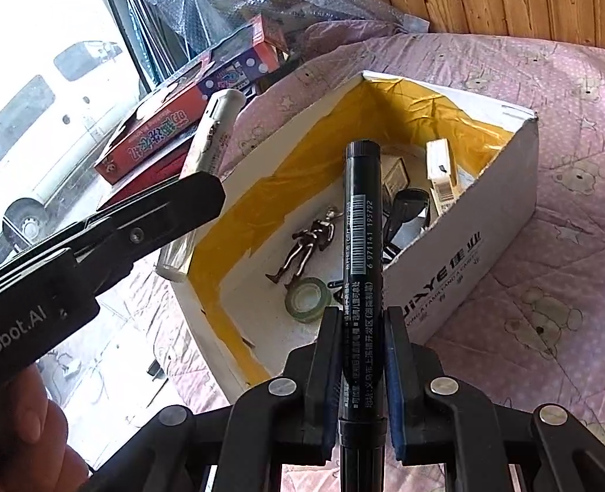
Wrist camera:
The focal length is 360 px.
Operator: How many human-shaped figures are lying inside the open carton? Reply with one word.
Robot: One
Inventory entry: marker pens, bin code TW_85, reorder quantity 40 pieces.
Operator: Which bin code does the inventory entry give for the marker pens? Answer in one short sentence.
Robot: The bin code for the marker pens is TW_85.
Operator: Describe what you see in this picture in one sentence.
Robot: A gripper holds a black marker upright in front of an open white carton containing a small figure, a roll of tape and other small items, on a pink patterned quilt with a white vehicle visible to the left.
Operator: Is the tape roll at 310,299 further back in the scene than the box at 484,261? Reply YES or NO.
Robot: YES.
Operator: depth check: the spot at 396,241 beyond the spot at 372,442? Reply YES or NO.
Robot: YES.
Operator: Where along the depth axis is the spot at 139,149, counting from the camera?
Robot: Approximately 70.8cm.
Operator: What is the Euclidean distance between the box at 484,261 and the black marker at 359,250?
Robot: Approximately 20.4cm.
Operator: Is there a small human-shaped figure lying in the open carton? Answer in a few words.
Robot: Yes, there is.
